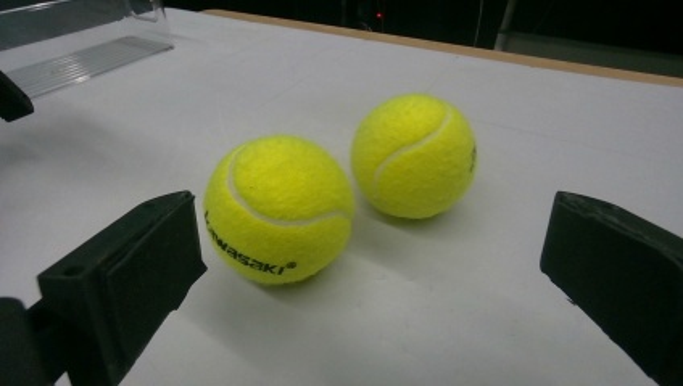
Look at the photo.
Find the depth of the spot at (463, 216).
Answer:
Approx. 20.2 cm
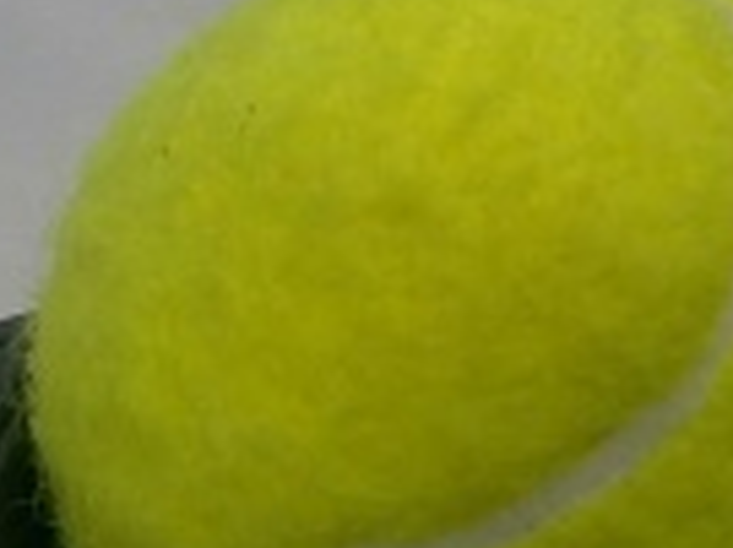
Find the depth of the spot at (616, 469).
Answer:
Approx. 4.9 cm
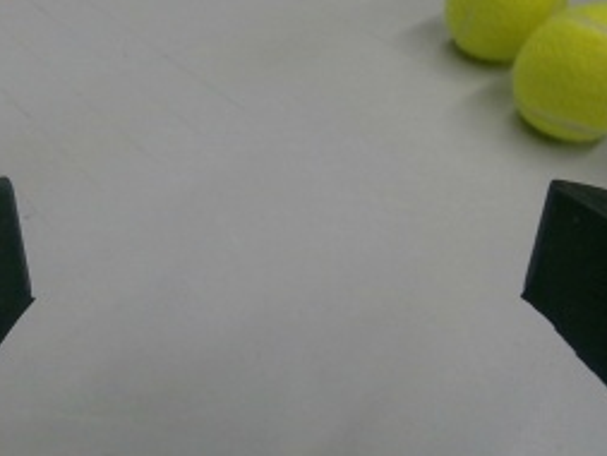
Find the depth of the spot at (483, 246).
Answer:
Approx. 24.0 cm
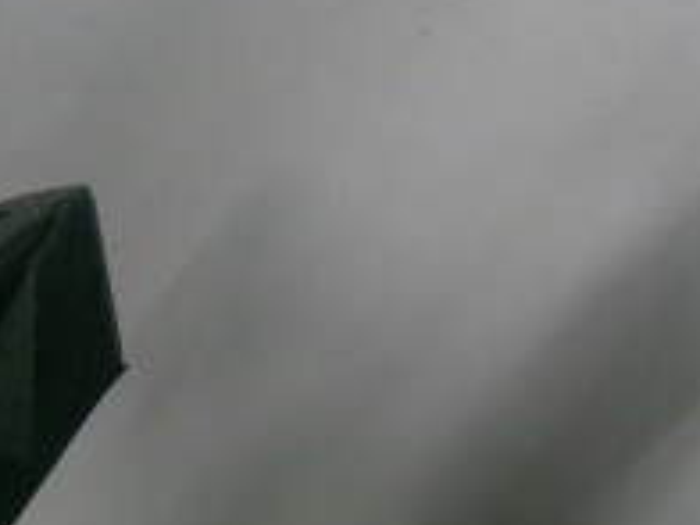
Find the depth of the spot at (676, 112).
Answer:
Approx. 10.7 cm
